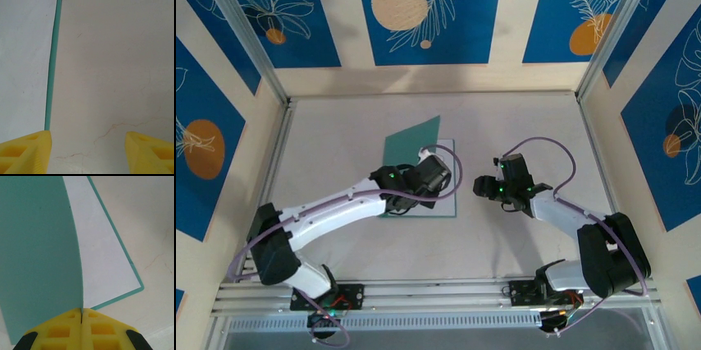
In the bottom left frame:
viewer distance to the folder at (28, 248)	23.4 cm.
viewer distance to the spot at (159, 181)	28.1 cm.
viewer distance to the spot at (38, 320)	22.8 cm.
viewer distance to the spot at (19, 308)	24.5 cm.
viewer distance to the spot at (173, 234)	26.3 cm.
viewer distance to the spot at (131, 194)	28.0 cm.
